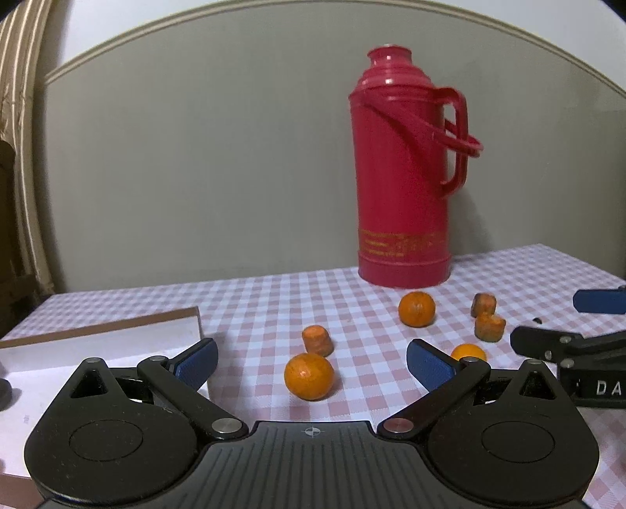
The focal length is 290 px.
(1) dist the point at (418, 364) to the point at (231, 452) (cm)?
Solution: ~10 cm
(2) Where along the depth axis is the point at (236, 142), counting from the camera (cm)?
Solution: ~48 cm
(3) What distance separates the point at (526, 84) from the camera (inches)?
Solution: ~18 in
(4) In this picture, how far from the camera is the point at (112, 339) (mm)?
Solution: ~262 mm
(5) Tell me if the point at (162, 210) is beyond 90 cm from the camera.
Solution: no
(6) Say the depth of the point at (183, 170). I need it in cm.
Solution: ~49 cm
